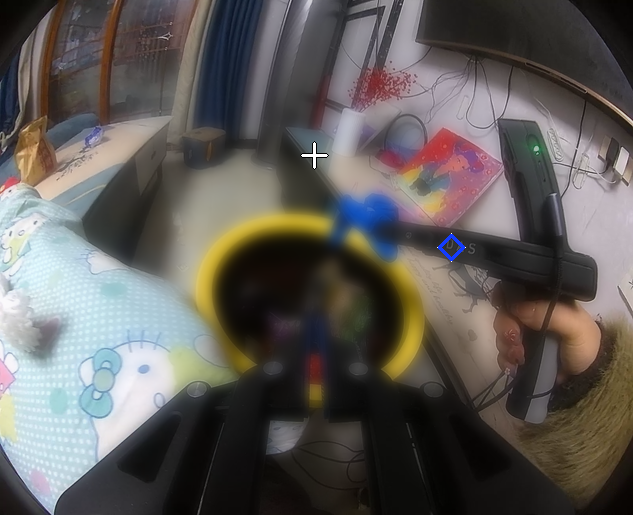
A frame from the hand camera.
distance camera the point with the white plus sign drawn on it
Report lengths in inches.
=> About 33.0 inches.
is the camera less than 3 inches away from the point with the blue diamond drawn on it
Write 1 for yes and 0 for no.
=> 0
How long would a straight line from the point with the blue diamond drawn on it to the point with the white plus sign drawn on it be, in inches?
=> About 31.8 inches.
